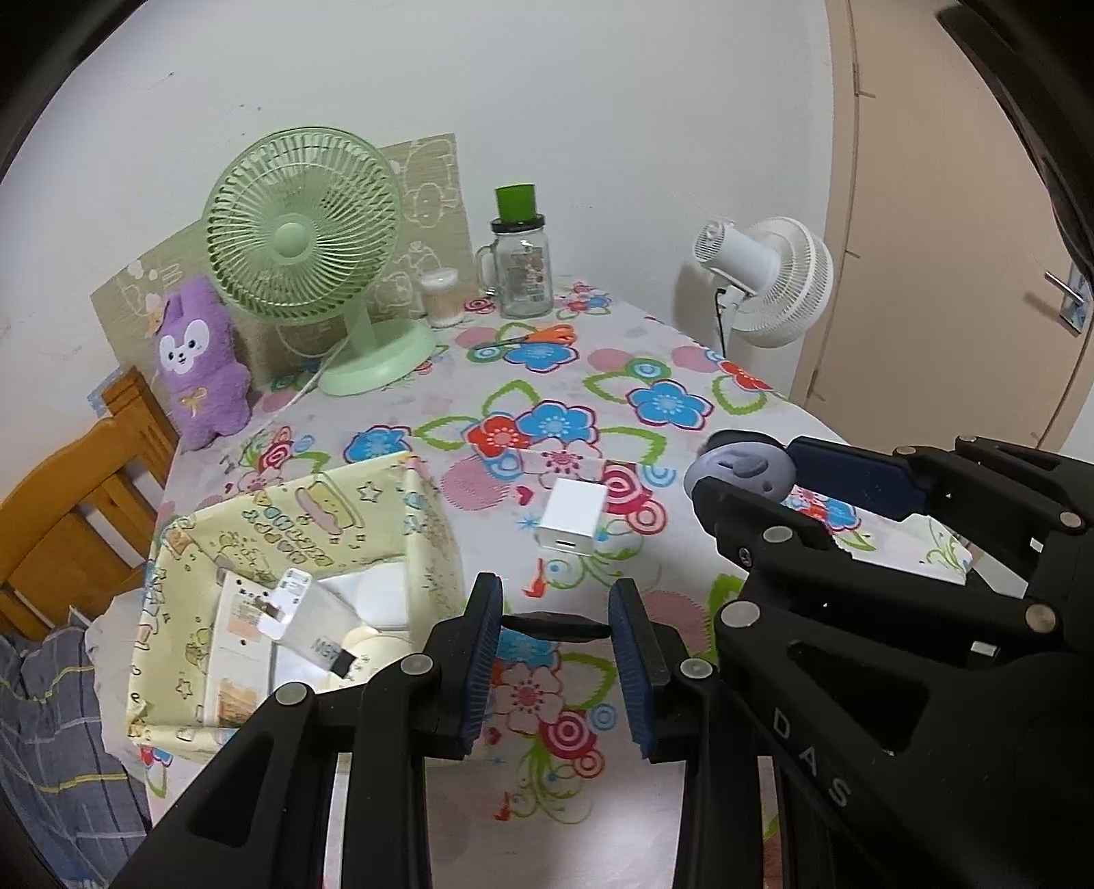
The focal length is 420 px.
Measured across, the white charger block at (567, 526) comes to 3.7 cm.
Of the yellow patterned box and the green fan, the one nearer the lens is the yellow patterned box.
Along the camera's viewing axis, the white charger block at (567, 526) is 27.4 cm out.
